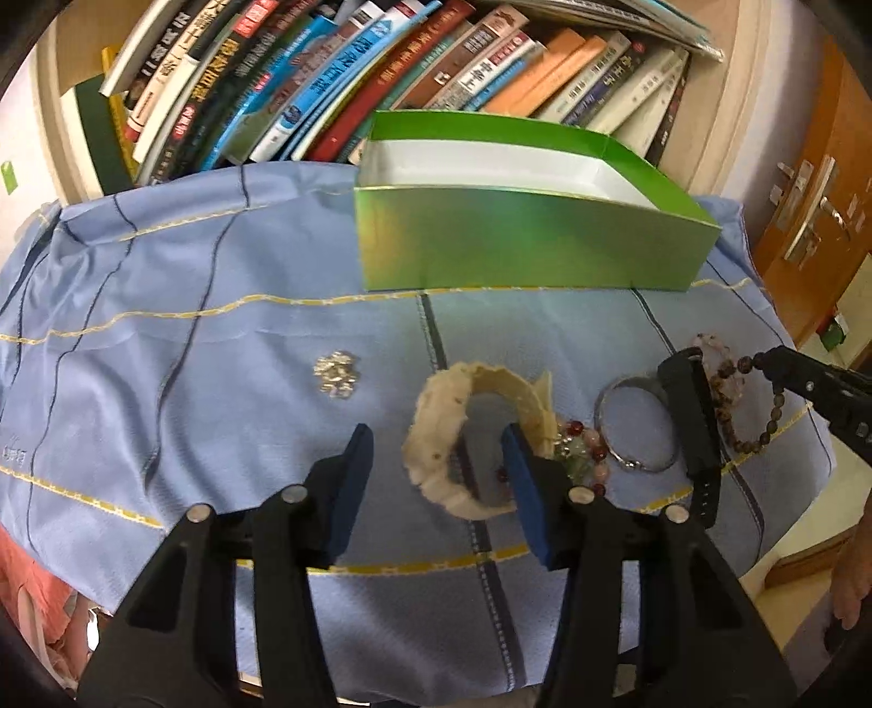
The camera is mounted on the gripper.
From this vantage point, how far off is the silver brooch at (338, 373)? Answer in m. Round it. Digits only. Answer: 0.17
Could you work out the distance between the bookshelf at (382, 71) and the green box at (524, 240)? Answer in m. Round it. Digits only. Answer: 0.24
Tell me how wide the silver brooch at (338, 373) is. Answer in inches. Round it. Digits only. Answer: 1
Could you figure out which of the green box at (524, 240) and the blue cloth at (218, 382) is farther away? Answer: green box
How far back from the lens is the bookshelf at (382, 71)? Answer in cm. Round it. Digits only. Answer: 25
